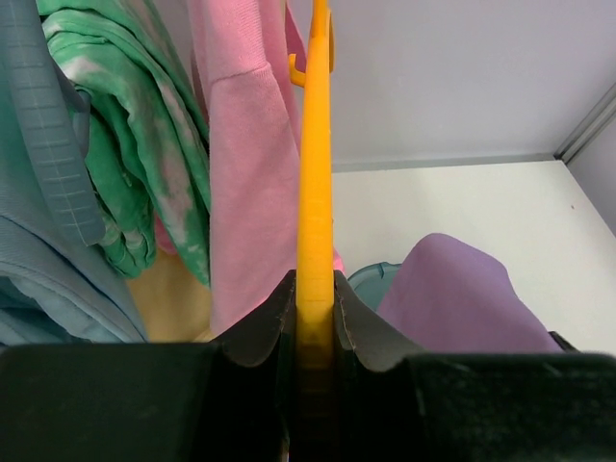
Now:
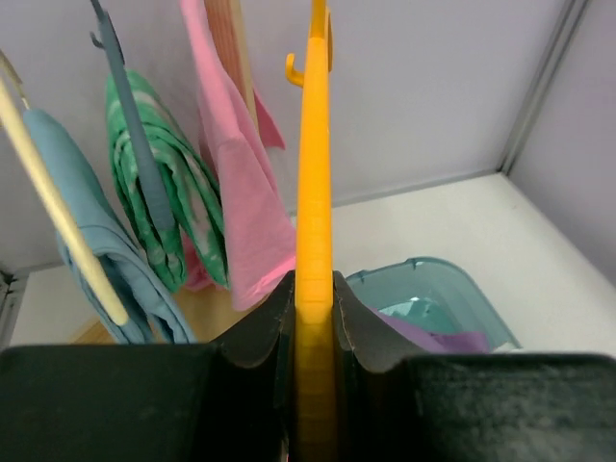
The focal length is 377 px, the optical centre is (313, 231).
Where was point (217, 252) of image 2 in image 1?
[198, 241]
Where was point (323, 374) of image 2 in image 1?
moved
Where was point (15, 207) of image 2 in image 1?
out of view
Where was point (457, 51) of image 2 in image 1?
out of view
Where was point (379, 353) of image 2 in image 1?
on the gripper
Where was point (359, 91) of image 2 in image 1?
[424, 25]
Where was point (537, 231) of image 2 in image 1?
[596, 241]
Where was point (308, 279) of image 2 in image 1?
moved
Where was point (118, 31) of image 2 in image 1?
out of view
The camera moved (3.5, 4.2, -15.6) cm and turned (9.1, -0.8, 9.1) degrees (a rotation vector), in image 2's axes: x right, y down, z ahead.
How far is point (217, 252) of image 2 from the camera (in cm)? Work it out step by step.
Same point in image 1: (198, 241)
Lens distortion: small
With the camera's turn undone = (198, 241) rotated by (-9.1, 0.8, -9.1) degrees = (209, 319)
Shift in y = 319 − 252 = 67 px
Pixels from centre = 319 − 231 = 88 px
Depth = (focal length × move down − pixels from centre × move ahead) / shift = (377 × 4.2 − 88 × (-15.6)) / 67 = (1583.4 − (-1372.8)) / 67 = 2956.2 / 67 = 44.1 cm
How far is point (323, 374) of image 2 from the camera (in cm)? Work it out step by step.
Same point in image 1: it moved, so can't triangulate
Depth ≈ 9.3 cm
